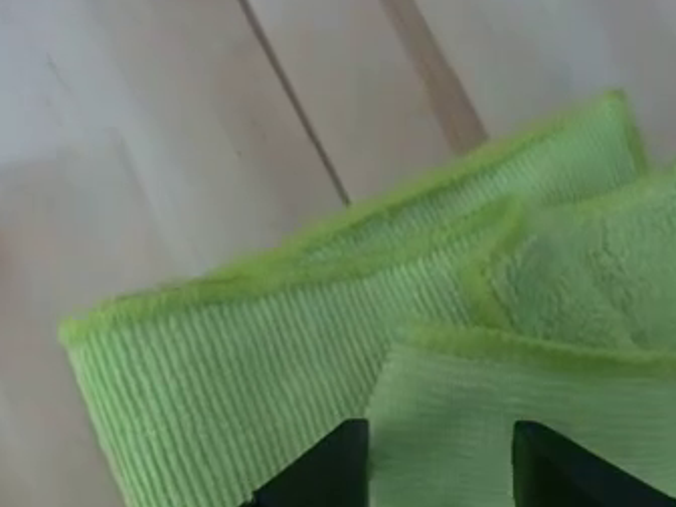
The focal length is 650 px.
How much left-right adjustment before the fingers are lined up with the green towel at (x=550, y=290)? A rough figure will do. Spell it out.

Right: three centimetres

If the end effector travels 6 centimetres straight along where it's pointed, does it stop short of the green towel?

No

